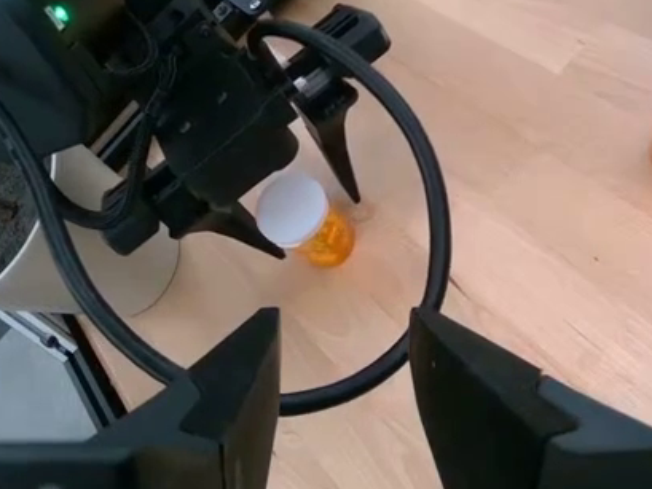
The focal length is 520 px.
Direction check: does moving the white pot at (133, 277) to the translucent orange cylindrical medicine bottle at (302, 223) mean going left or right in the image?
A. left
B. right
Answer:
B.
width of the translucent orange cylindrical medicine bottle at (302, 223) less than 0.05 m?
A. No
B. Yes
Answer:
B.
